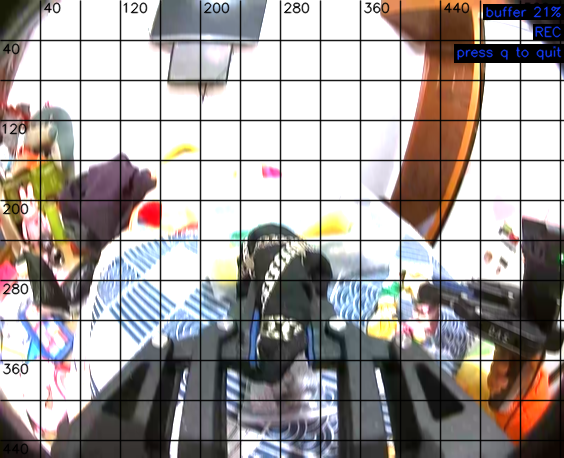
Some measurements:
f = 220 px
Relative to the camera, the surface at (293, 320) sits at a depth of 82 millimeters.
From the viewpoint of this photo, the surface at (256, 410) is 131 millimeters away.
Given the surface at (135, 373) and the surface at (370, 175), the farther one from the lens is the surface at (370, 175).
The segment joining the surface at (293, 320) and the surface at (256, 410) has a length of 127 millimeters.
